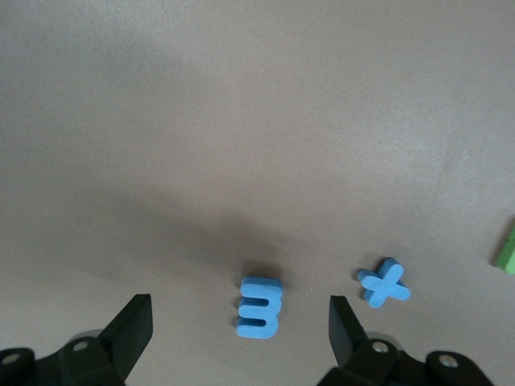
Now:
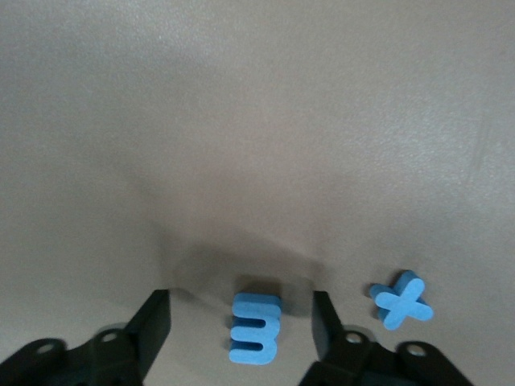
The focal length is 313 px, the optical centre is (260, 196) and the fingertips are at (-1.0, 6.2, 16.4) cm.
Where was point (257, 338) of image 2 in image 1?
[261, 316]
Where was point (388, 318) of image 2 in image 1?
[372, 298]
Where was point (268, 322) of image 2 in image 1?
[271, 301]
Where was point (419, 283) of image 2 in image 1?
[399, 268]
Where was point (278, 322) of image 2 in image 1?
[280, 301]
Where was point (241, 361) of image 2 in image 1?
[247, 335]
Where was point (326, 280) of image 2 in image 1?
[321, 265]
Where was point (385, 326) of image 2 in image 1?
[370, 305]
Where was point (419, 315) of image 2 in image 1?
[399, 295]
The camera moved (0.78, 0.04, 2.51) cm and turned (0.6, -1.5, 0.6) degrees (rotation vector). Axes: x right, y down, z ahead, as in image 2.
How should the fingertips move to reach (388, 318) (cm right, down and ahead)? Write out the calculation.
In image 1: (372, 298)
Lens distortion: small, but the shift is too small to rely on once the turn is undone
Estimated depth: about 15.0 cm
Right of the camera = (x - centre x) * depth / focal length = (388 - 260) * 15.0 / 313 = 6.1 cm
Down from the camera = (y - centre y) * depth / focal length = (318 - 196) * 15.0 / 313 = 5.8 cm
Offset = (right, down, depth) - fingertips = (6.1, 5.8, 15.0) - (-1.0, 6.2, 16.4) = (7.1, -0.4, -1.4) cm
Would the fingertips close on that exact spot? no
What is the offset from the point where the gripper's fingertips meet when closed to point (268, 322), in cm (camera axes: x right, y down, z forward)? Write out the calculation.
In image 1: (271, 301)
Lens distortion: small
Corrected for the turn = (271, 301) rotated by (-0.6, 1.5, -0.6) degrees = (280, 305)
Shift in y = 305 - 322 = -17 px
Pixels from centre = 305 - 196 = 109 px
Depth = (focal length * move down - pixels from centre * move ahead) / shift = (313 * 0.04 - 109 * 2.51) / (-17) = (12.52 - 273.59) / (-17) = -261.07 / (-17) = 15.4 cm
Right of the camera = (x - centre x) * depth / focal length = (268 - 260) * 15.4 / 313 = 0.4 cm
Down from the camera = (y - centre y) * depth / focal length = (322 - 196) * 15.4 / 313 = 6.2 cm
Offset = (right, down, depth) - fingertips = (0.4, 6.2, 15.4) - (-1.0, 6.2, 16.4) = (1.4, 0.0, -1.0) cm
Would the fingertips close on that exact spot? yes
